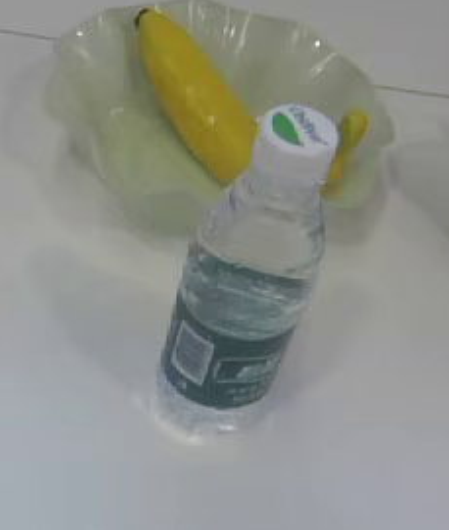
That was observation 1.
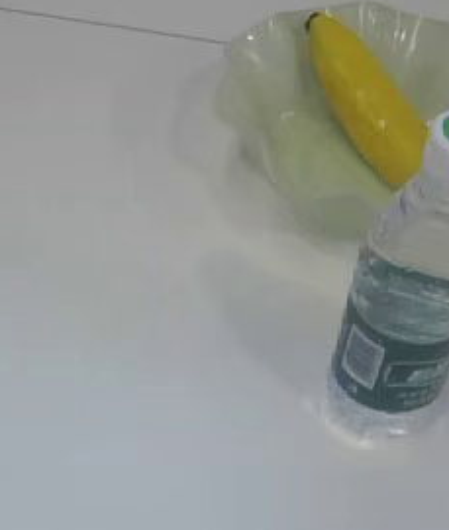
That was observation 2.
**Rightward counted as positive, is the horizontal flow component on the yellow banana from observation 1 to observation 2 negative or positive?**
positive

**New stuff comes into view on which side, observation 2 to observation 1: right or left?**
right

